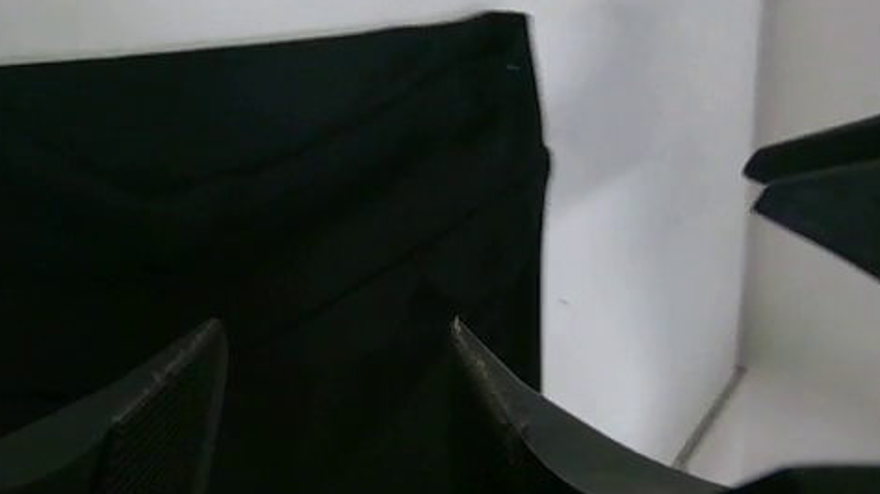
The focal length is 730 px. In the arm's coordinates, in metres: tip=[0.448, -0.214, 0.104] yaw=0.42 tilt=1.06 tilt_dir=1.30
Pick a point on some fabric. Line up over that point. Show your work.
Fabric: at (331, 197)
Spot straight below the gripper: (118, 283)
Offset right in the image ~ 0.083 m
Offset up in the image ~ 0.020 m
Image right, in the arm's axes = (cos(yaw), sin(yaw)) = (cos(0.42), sin(0.42)) = (0.913, 0.408)
Image up, in the arm's axes = (-sin(yaw), cos(yaw)) = (-0.408, 0.913)
Move = offset right * image right + offset up * image up = 0.083 * (0.913, 0.408) + 0.020 * (-0.408, 0.913) = (0.068, 0.052) m
Target = tip + move = (0.448, -0.214) + (0.068, 0.052) = (0.516, -0.162) m
Distance to move = sqrt(0.068**2 + 0.052**2) = 0.086 m
Lined up before the move (within 0.02 m)? 0.086 >= 0.02, so no
